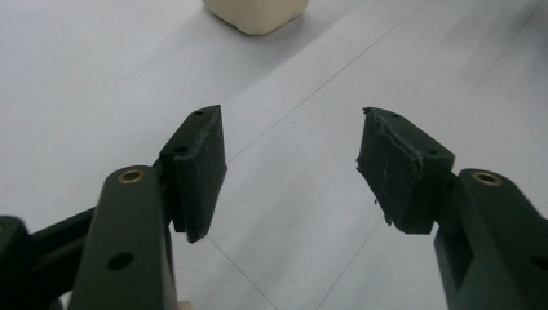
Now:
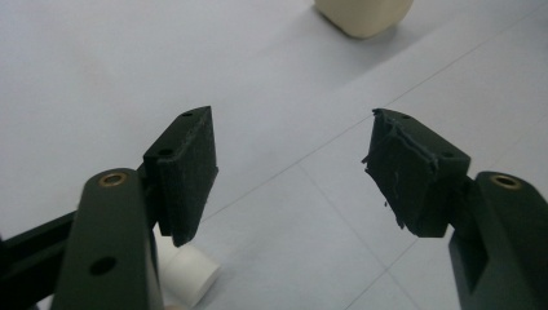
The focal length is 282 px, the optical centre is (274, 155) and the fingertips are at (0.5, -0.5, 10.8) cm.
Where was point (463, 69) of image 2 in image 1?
[381, 53]
